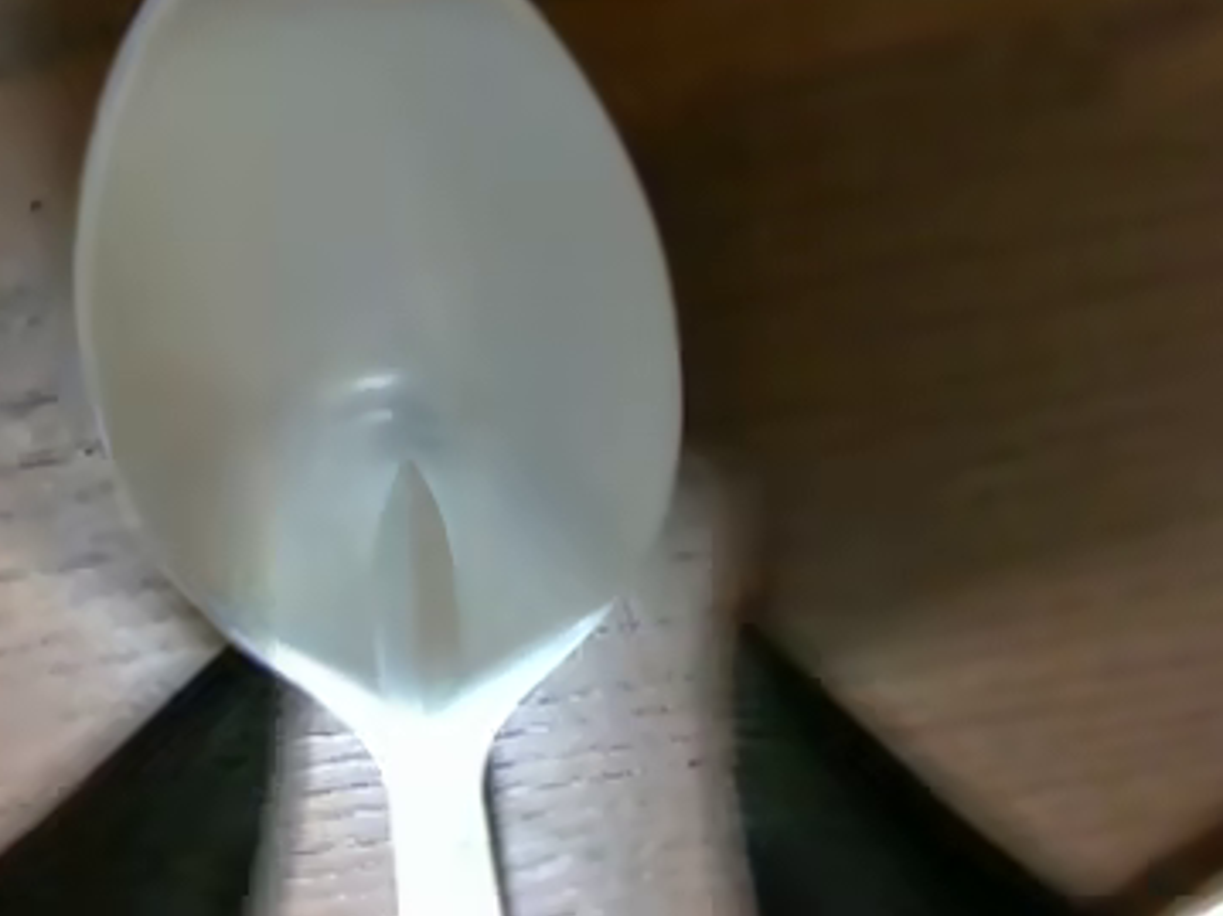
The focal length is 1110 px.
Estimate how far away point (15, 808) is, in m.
0.103
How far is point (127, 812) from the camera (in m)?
0.062
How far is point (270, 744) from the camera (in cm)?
9.2
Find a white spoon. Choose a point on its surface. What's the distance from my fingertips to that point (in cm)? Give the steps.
Where the fingertips would meet: at (481, 711), depth ~ 9.5 cm
White spoon: at (376, 345), depth ~ 7.7 cm
Ahead = object depth - fingertip depth = 7.7 - 9.5 = -1.8 cm
Right of the fingertips ~ -0.7 cm
Down from the fingertips ~ -3.2 cm
Total distance = sqrt(ahead**2 + right**2 + down**2) = sqrt((-1.8)**2 + (-0.7)**2 + (-3.2)**2) = 3.7 cm
